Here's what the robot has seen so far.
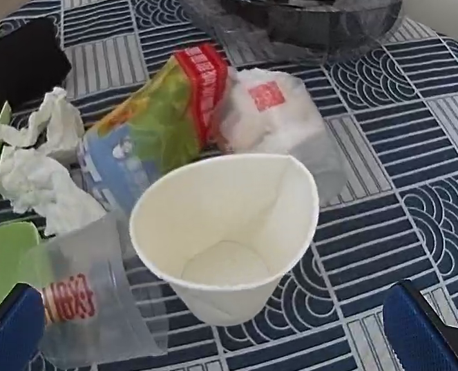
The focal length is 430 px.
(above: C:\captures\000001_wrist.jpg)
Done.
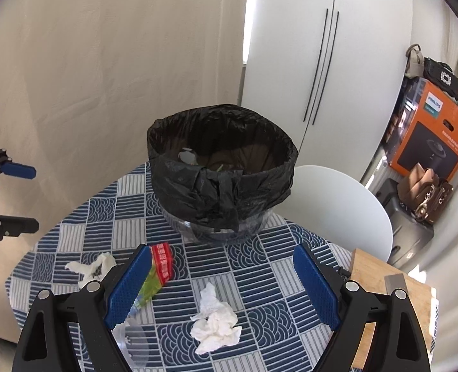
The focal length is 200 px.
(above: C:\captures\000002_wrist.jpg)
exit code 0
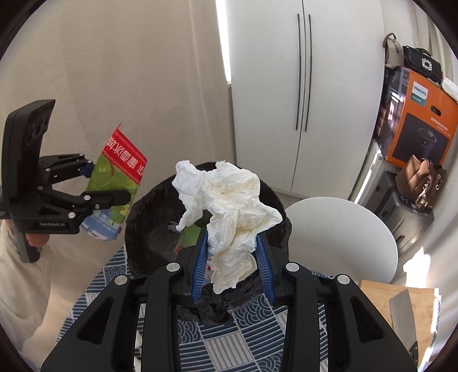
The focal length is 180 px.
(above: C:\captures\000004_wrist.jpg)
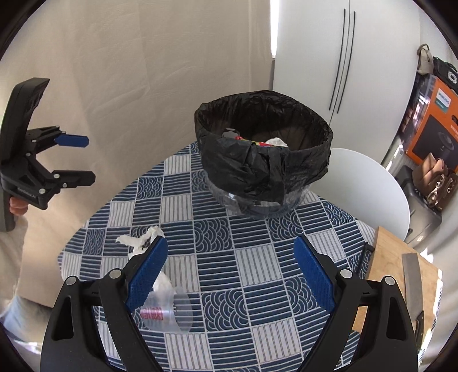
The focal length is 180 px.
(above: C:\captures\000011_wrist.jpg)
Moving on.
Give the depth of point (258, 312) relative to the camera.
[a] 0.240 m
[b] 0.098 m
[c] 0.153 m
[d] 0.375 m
[a]
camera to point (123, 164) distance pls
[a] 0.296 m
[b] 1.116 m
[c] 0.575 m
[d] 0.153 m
[c]
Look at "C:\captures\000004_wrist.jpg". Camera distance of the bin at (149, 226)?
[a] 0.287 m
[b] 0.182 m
[a]
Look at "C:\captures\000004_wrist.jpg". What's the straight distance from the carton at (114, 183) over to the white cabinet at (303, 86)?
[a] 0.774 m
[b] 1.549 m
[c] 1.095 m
[c]
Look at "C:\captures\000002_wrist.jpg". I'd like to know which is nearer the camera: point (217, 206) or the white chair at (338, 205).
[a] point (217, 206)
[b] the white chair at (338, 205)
[a]
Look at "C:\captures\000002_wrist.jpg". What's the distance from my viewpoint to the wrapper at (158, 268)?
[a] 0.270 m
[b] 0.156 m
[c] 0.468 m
[a]
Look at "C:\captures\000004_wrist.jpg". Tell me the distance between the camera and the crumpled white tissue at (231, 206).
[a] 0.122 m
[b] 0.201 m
[a]
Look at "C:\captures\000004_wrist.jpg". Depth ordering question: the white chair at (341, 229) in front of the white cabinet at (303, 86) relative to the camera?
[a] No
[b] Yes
[b]
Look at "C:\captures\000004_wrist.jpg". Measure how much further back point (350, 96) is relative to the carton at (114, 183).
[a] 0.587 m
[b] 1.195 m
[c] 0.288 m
[a]
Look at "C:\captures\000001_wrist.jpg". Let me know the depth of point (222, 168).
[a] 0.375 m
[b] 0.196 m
[b]
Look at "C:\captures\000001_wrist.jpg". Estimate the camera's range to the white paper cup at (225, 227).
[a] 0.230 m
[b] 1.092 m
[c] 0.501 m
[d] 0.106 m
[a]
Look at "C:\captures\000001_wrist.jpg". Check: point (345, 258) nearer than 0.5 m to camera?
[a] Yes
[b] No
[a]
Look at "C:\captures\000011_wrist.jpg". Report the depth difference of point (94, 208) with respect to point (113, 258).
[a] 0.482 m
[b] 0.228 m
[b]
